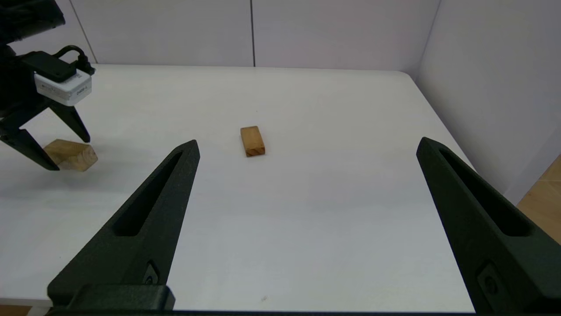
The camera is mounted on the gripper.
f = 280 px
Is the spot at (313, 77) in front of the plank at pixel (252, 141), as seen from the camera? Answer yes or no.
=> no
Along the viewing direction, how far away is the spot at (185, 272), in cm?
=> 28.0 centimetres
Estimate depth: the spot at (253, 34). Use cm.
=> 62.3 centimetres
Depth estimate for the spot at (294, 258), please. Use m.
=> 0.293 metres
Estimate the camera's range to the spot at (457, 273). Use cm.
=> 28.0 centimetres
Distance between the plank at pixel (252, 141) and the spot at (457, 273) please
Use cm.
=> 29.8 centimetres
